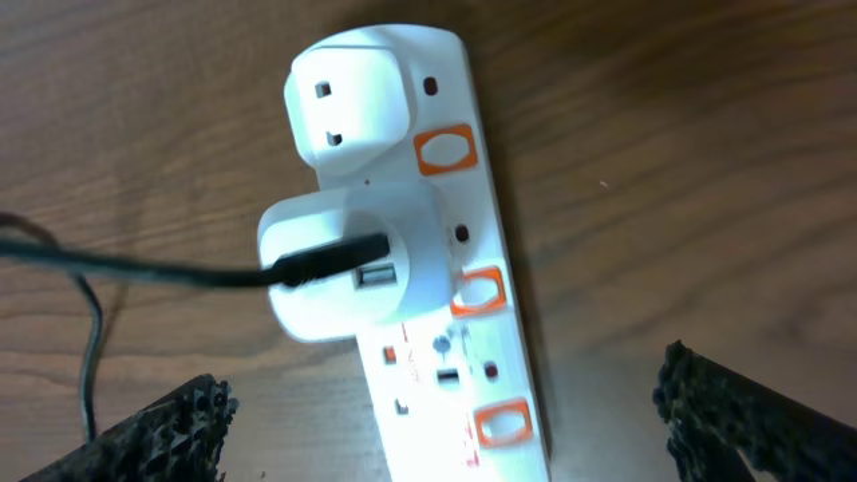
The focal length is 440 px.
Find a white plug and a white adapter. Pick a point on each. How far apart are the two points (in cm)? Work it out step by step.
White plug: at (346, 98), depth ~ 15.9 cm
White adapter: at (379, 94), depth ~ 15.4 cm
Difference across the image ~ 1.3 cm
Depth difference = 15.9 - 15.4 = 0.5 cm
Distance = sqrt(difference across the image**2 + depth difference**2) = sqrt(1.3**2 + 0.5**2) = 1.4 cm
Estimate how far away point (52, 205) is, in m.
0.25
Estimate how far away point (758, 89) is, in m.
0.15
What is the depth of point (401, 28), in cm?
15.4
